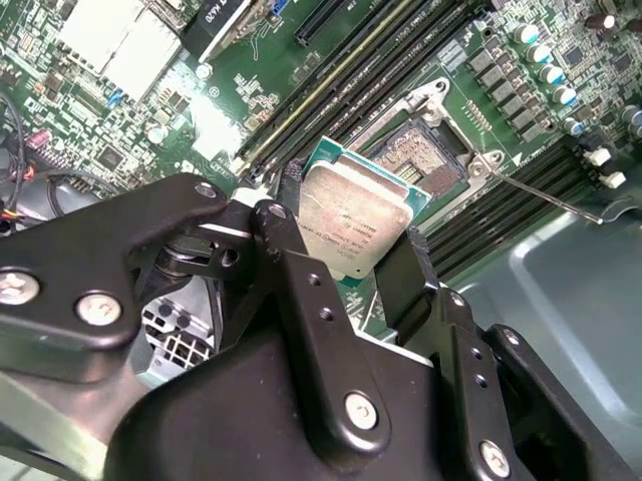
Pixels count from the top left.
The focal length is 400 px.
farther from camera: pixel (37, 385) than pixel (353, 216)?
No
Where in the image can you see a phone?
I don't see any phone in this image.
